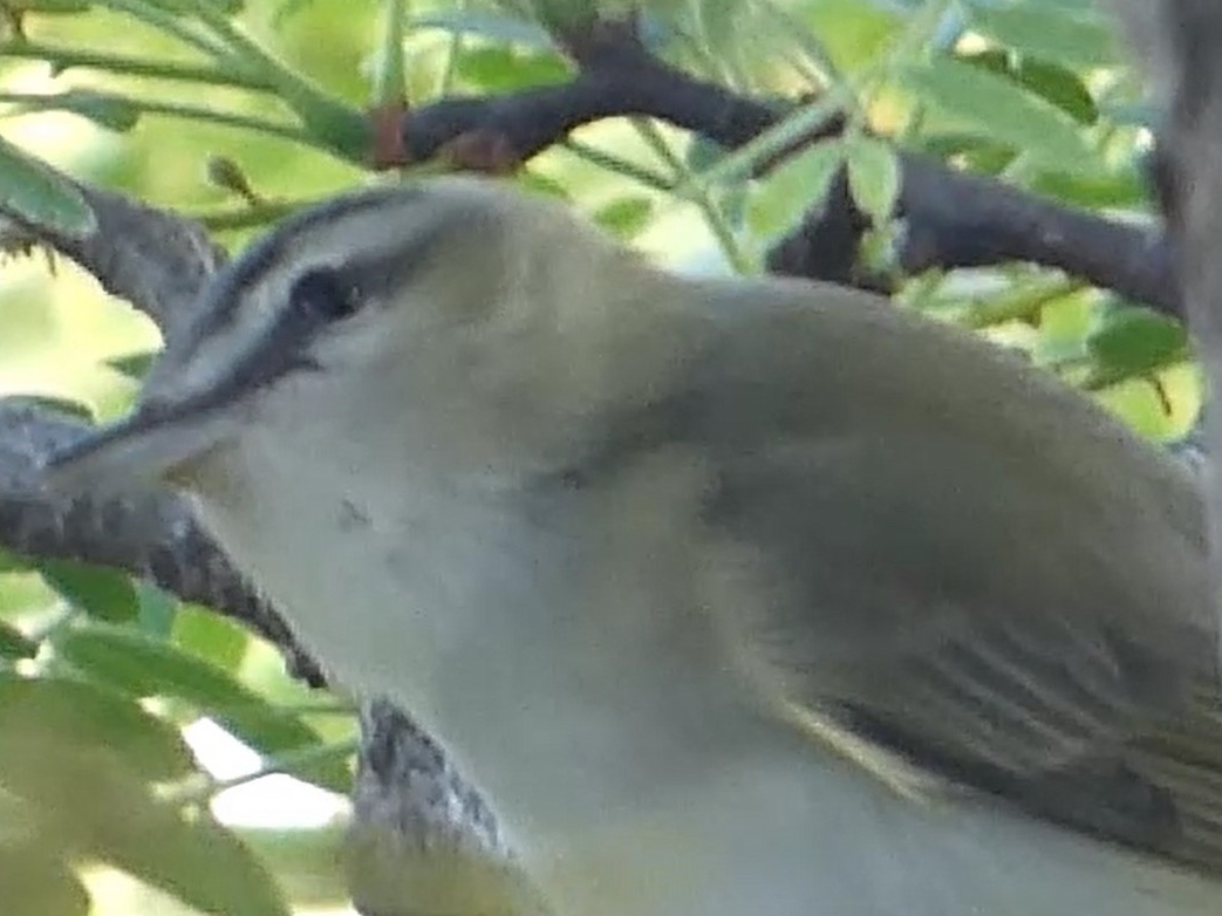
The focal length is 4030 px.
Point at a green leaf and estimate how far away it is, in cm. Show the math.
Position in the image: (192, 689)
Edge pixels: (66, 629), (347, 770)
Span in the image = √((347 − 66)² + (770 − 629)²) = 314 px
Real span ≈ 2.5 cm
Depth = focal length × real span / span in the image = 4030 × 2.5 / 314 = 32.1 cm
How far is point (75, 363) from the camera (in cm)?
36.6
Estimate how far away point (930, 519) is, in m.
0.31
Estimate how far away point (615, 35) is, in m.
0.31
